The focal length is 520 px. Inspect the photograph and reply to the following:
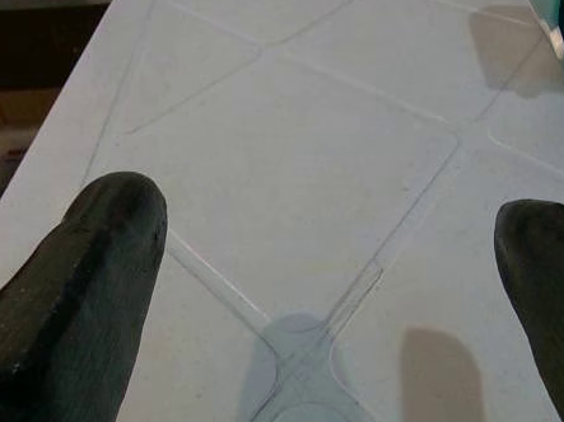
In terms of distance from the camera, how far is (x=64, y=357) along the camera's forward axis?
0.063 m

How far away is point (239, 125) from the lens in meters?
0.206

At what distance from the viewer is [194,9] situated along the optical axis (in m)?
0.296

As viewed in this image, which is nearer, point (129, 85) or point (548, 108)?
point (548, 108)

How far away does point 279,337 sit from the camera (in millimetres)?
136

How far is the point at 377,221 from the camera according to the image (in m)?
0.164

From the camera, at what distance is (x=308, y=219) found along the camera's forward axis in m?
0.167

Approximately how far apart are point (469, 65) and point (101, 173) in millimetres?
166

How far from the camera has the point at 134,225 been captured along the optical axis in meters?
0.085

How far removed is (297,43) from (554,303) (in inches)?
8.05

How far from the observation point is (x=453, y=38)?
0.822 feet

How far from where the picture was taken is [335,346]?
133mm

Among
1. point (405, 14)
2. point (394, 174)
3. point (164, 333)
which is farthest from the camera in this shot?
point (405, 14)

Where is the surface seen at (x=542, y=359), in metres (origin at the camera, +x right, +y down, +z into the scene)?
(0.042, 0.024, 0.084)

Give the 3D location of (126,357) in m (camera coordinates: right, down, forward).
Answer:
(-0.024, 0.023, 0.084)

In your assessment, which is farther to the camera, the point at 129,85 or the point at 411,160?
the point at 129,85

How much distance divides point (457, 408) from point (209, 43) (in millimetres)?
208

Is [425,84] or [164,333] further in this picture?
[425,84]

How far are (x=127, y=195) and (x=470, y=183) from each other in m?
0.123

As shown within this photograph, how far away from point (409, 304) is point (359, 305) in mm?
13

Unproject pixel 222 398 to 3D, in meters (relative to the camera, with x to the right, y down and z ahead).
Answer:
(-0.014, 0.044, 0.125)

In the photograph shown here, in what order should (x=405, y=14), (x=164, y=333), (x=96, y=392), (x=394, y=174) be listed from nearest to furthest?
(x=96, y=392)
(x=164, y=333)
(x=394, y=174)
(x=405, y=14)
